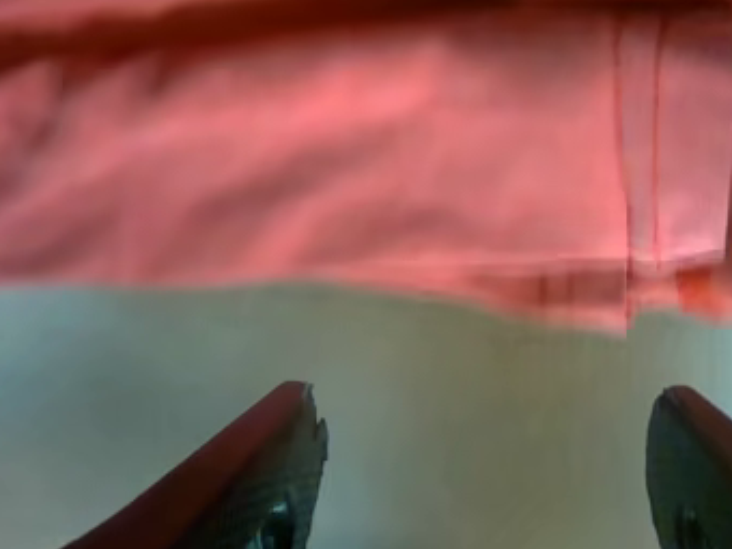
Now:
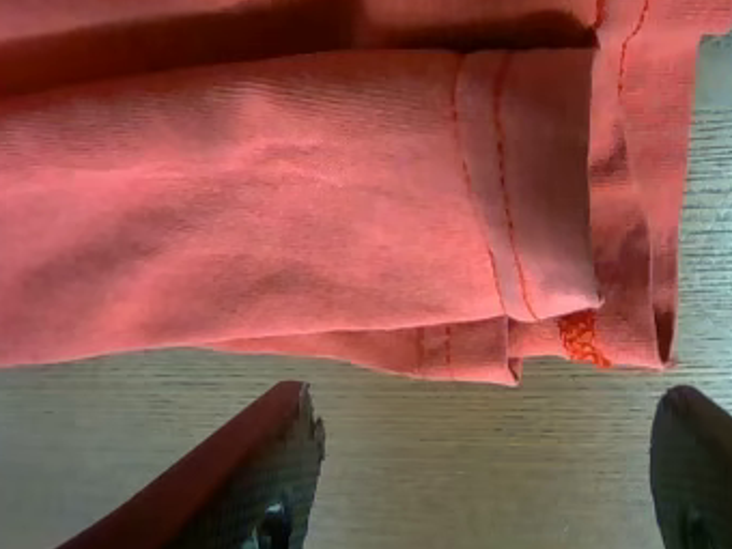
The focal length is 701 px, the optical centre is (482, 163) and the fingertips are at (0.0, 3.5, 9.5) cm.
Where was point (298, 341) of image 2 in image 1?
[434, 276]
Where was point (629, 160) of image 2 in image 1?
out of view
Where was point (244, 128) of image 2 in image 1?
[415, 80]
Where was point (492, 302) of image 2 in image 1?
[621, 248]
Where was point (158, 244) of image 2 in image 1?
[321, 181]
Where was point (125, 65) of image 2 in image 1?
[316, 19]
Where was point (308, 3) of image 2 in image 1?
out of view
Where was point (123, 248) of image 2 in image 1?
[290, 184]
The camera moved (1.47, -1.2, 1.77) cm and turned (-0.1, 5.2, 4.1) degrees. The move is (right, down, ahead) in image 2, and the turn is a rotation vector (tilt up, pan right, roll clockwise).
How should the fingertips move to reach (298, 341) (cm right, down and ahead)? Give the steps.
In image 1: (434, 276)
Lens distortion: small
Corrected for the turn = (434, 276) rotated by (0.1, -5.2, -4.1) degrees = (378, 281)
Disparity in x = 378 - 298 = 80 px
Pixels from centre = 378 - 482 = -104 px
Depth = (focal length * move right - pixels from centre * move ahead) / disparity = (701 * 1.47 - (-104) * 1.77) / 80 = (1030.47 - (-184.08)) / 80 = 1214.55 / 80 = 15.2 cm
Right of the camera = (x - centre x) * depth / focal length = (298 - 482) * 15.2 / 701 = -4.0 cm
Down from the camera = (y - centre y) * depth / focal length = (341 - 163) * 15.2 / 701 = 3.9 cm
From the fingertips = (right, down, depth) - fingertips = (-4.0, 3.9, 15.2) - (0.0, 3.5, 9.5) = (-4.0, 0.4, 5.7) cm
If I closed now, would that point be between the fingertips? no
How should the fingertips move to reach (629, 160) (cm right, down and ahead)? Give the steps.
In image 1: out of view, so can't triangulate
Depth by eye ~ 12.4 cm
Right of the camera = (x - centre x) * depth / focal length = (629 - 482) * 12.4 / 701 = 2.6 cm
Down from the camera = (y - centre y) * depth / focal length = (160 - 163) * 12.4 / 701 = -0.1 cm
From the fingertips = (right, down, depth) - fingertips = (2.6, -0.1, 12.4) - (0.0, 3.5, 9.5) = (2.6, -3.6, 2.9) cm
If I closed now, would that point be between the fingertips? no
